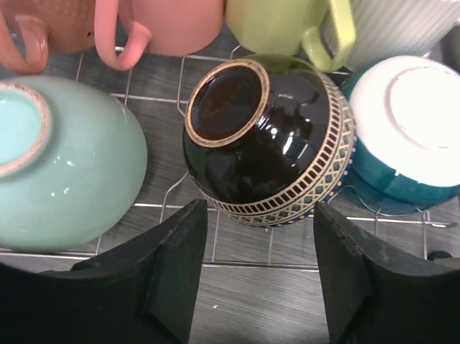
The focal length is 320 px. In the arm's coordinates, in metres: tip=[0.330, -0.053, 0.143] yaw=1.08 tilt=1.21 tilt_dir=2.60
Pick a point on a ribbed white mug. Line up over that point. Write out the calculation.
Ribbed white mug: at (404, 20)
Where the gripper would land: (252, 221)
Error right in the picture: about 0.091 m
Error up in the picture: about 0.122 m
Picture right, in the arm's axes = (cos(yaw), sin(yaw)) = (cos(1.08), sin(1.08)) = (0.471, 0.882)
Picture up, in the arm's axes = (-sin(yaw), cos(yaw)) = (-0.882, 0.471)
Move = error right * picture right + error up * picture up = 0.091 * (0.471, 0.882) + 0.122 * (-0.882, 0.471) = (-0.065, 0.138) m
New position = tip + move = (0.330, -0.053) + (-0.065, 0.138) = (0.265, 0.085) m
Distance to move = sqrt((-0.065)^2 + 0.138^2) = 0.153 m
Already lined up (within 0.02 m)? 0.153 >= 0.02, so no
